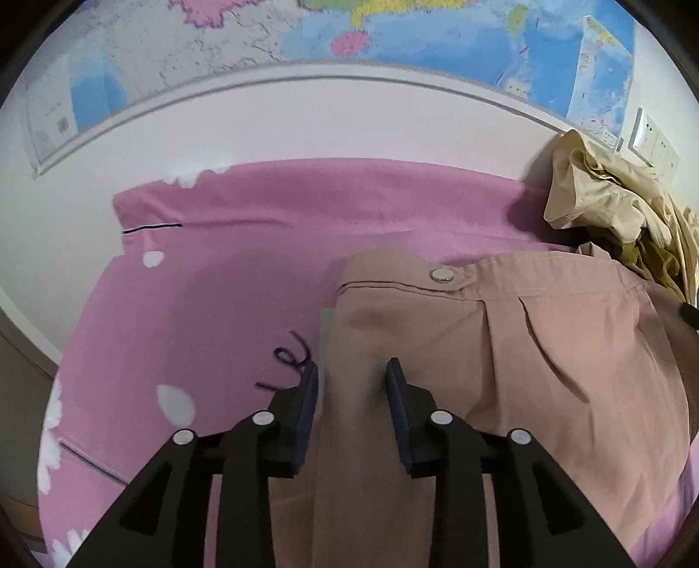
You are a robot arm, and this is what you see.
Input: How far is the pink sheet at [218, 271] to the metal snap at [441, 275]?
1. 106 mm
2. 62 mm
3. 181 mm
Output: 3.
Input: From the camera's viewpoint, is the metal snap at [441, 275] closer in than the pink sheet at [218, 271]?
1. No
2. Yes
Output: 2.
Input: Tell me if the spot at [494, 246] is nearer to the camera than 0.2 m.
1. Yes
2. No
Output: 2.
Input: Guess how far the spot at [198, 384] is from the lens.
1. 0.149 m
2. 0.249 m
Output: 1.
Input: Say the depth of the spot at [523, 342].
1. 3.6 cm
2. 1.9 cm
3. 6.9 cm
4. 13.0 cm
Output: 4.
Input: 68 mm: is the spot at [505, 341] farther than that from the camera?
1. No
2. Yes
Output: 2.
